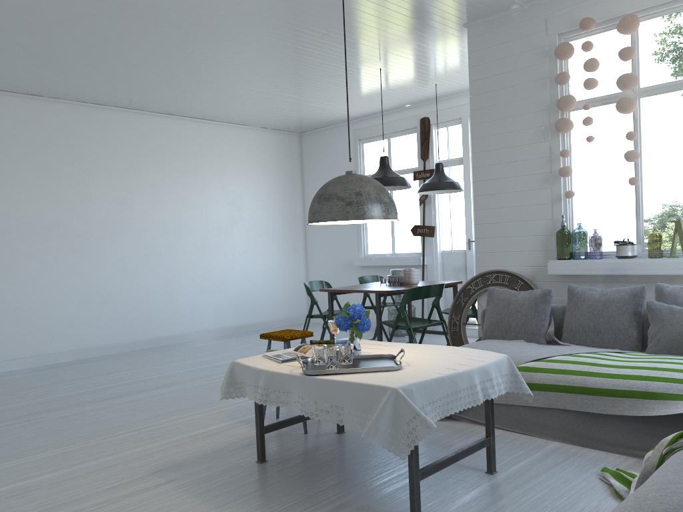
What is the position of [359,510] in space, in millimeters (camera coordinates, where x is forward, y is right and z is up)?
(3212, 96, -1324)

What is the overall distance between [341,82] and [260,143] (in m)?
3.12

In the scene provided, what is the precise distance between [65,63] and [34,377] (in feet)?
12.4

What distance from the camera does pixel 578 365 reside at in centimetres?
422

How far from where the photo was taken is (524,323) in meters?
5.12

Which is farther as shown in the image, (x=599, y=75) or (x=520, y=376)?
(x=599, y=75)

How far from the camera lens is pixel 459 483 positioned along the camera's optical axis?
3503 millimetres

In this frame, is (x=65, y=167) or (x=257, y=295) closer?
(x=65, y=167)

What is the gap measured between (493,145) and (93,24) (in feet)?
13.4

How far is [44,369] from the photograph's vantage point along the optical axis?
775 cm

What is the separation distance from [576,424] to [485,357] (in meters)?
0.96

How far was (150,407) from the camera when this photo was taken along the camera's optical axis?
5598 millimetres

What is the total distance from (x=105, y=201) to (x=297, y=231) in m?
3.77

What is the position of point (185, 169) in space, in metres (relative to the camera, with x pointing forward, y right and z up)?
(9.67, -2.56, 1.60)

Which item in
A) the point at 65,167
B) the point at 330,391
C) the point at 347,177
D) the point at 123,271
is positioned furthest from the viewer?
the point at 123,271

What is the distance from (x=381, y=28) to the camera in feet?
20.0

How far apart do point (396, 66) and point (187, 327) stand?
526 centimetres

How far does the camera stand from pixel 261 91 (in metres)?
8.34

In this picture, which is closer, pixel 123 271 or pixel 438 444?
pixel 438 444

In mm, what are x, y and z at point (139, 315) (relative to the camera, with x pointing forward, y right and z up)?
(9079, -3108, -741)

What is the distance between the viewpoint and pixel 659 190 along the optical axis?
5003mm

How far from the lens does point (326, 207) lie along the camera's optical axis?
3.59 metres

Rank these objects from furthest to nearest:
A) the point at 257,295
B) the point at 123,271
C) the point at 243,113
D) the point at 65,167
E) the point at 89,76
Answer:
the point at 257,295
the point at 243,113
the point at 123,271
the point at 65,167
the point at 89,76
